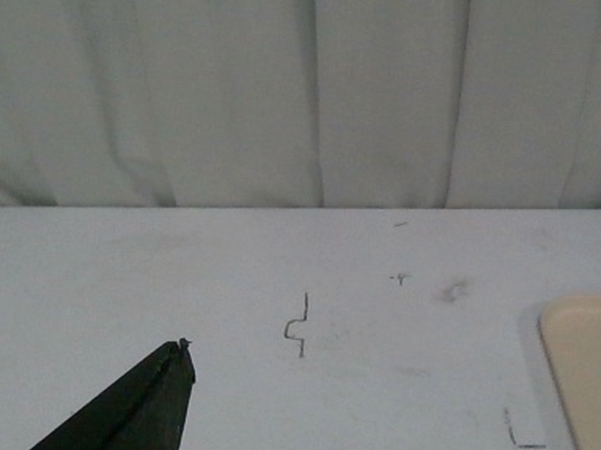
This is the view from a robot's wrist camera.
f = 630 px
distance from the surface at (482, 236) to the surface at (142, 165) (m) ... 0.32
the surface at (482, 236) depth value (m) ... 0.57
camera-to-surface at (328, 317) distance (m) ... 0.49
range the surface at (582, 228) to the surface at (60, 216) (m) ... 0.50
the surface at (502, 24) vs the surface at (60, 216) closest ... surface at (502, 24)
